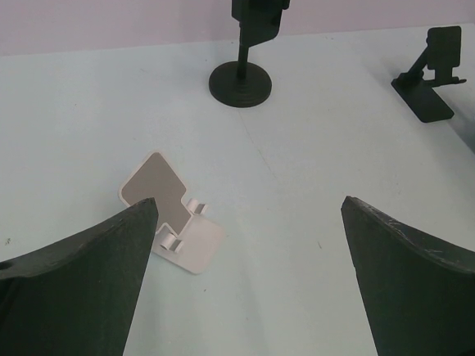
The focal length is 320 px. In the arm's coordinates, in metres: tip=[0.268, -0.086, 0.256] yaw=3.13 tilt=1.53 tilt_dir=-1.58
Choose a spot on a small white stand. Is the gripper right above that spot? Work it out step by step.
Small white stand: pixel (169, 209)
Going straight down, the gripper lands at: (233, 318)
Error right in the picture ≈ -0.074 m
Error up in the picture ≈ 0.092 m
Picture right, in the arm's axes = (cos(yaw), sin(yaw)) = (cos(3.13), sin(3.13)) = (-1.000, 0.012)
Picture up, in the arm's axes = (-sin(yaw), cos(yaw)) = (-0.012, -1.000)
Move = error right * picture right + error up * picture up = -0.074 * (-1.000, 0.012) + 0.092 * (-0.012, -1.000) = (0.073, -0.093) m
New position = tip + move = (0.268, -0.086) + (0.073, -0.093) = (0.341, -0.179) m
Distance to move = sqrt(0.073^2 + (-0.093)^2) = 0.118 m
Lined up (within 0.02 m)? 0.118 >= 0.02, so no
